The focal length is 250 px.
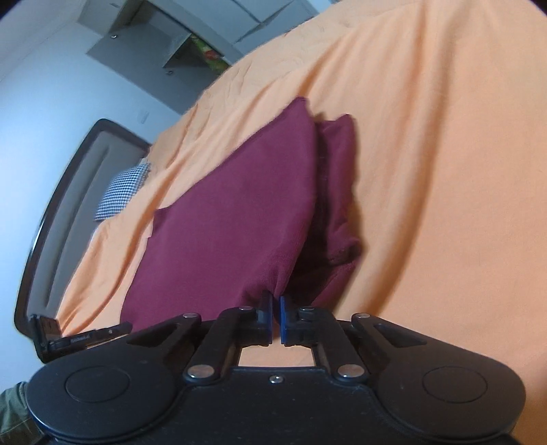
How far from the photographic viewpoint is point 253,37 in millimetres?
1893

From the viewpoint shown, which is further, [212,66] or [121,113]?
[212,66]

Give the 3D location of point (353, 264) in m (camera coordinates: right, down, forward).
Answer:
(0.054, 0.023, 0.187)

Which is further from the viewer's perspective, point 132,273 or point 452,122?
point 132,273

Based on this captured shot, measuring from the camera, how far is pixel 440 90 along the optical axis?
0.578ft

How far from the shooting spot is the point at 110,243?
0.829 m

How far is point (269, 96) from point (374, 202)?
0.993 ft

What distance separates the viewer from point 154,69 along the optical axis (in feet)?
7.184

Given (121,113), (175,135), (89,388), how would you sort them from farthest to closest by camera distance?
(121,113)
(175,135)
(89,388)

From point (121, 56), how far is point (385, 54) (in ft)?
9.859

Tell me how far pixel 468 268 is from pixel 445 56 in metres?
0.218

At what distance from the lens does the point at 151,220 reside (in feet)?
1.888

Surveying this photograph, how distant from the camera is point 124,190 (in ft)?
4.775

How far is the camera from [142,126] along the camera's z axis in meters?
2.110

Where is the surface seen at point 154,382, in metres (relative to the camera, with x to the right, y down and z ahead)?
(-0.030, 0.035, 0.048)

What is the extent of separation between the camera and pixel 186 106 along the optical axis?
250.9cm

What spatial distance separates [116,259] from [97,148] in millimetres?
1529

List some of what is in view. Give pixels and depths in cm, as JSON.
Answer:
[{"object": "dark headboard", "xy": [68, 212], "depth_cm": 137.3}]
